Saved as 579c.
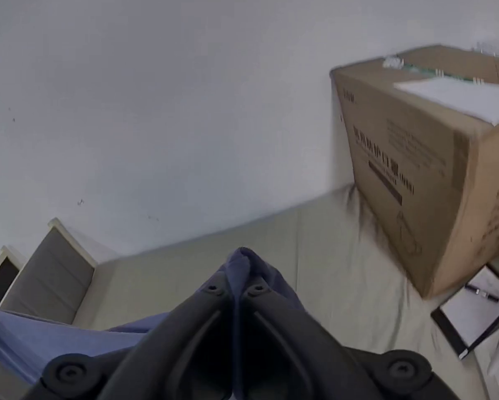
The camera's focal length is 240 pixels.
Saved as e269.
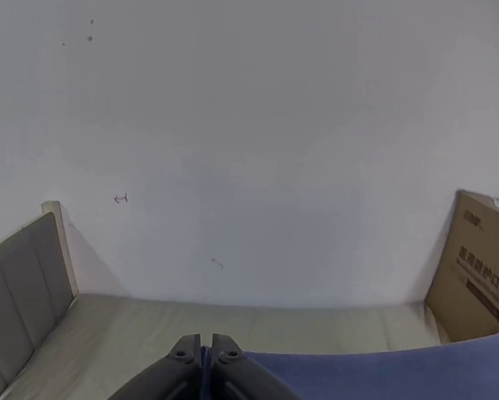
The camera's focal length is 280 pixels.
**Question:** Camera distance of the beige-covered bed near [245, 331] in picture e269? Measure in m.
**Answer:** 0.834 m or so.

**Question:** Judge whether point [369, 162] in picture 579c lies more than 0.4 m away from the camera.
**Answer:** Yes.

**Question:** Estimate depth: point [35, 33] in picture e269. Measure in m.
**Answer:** 0.643 m, roughly.

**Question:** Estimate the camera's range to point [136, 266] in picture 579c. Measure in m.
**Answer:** 1.087 m, roughly.

